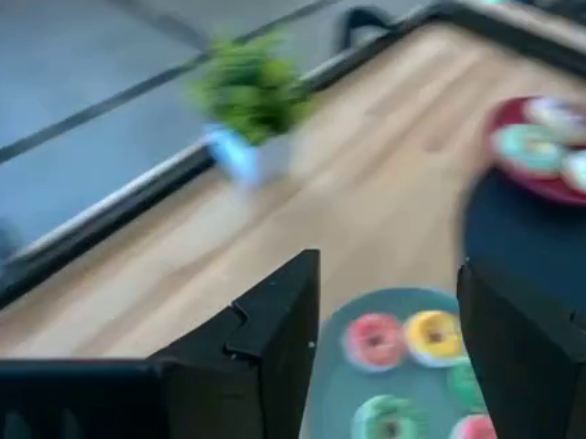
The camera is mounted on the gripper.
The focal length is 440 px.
**Looking at the picture, what's the actual width of the pink donut at pixel x=373, y=344? A rough figure will do.**
~5cm

**Camera distance of the pink donut at pixel x=373, y=344? A rough figure will do.**
~37cm

**How far does the camera sit from the yellow donut at pixel x=433, y=336? A rough figure will do.**
~37cm

